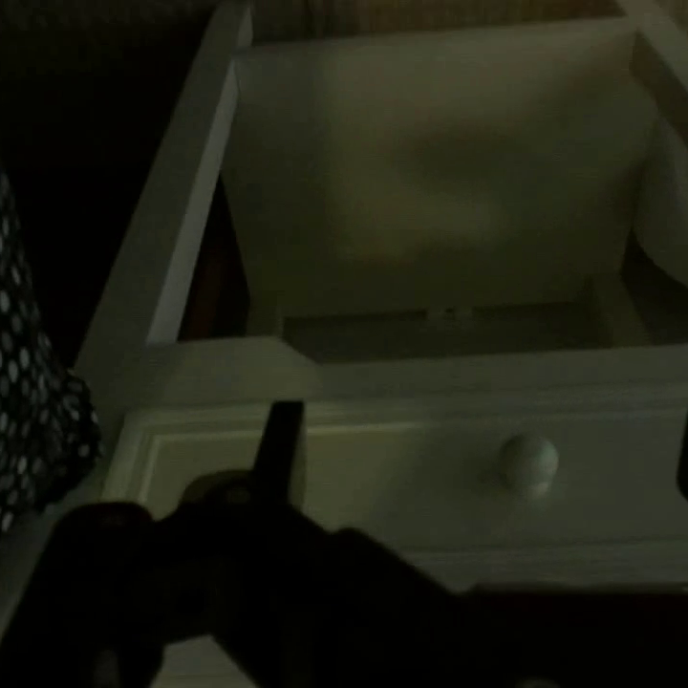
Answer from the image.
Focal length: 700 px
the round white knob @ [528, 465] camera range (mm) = 226
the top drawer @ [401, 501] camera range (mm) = 238
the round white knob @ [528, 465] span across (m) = 0.021
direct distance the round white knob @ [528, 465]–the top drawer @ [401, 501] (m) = 0.044
